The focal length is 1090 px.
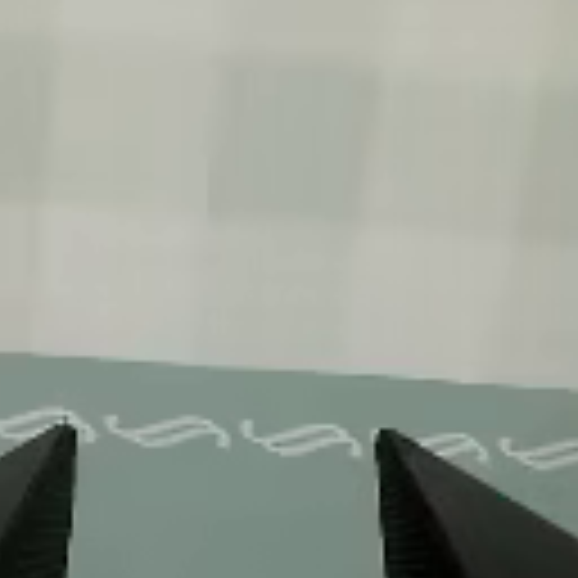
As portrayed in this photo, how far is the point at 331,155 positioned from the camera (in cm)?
27.0

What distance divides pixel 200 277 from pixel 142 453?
0.050 metres

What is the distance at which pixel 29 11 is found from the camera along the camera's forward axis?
254 millimetres

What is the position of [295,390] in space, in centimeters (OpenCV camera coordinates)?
(0.2, 2.7, 28.3)

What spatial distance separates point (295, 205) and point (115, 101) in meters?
0.051

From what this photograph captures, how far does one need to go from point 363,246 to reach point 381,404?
43 mm

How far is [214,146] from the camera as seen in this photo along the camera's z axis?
0.266 metres

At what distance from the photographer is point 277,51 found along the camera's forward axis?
0.861ft

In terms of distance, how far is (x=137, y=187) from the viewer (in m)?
0.267

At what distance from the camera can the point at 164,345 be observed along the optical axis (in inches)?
10.89

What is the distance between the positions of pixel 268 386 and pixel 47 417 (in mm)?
58

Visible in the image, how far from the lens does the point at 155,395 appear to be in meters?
0.279

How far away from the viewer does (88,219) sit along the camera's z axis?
0.876ft

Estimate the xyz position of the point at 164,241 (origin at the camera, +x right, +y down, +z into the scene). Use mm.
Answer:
(-31, -12, 270)

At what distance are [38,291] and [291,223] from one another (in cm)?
6.6

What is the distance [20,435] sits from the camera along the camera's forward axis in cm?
27.6

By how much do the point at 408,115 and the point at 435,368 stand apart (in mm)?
66

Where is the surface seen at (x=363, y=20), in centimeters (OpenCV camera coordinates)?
(1.8, -6.5, 26.3)
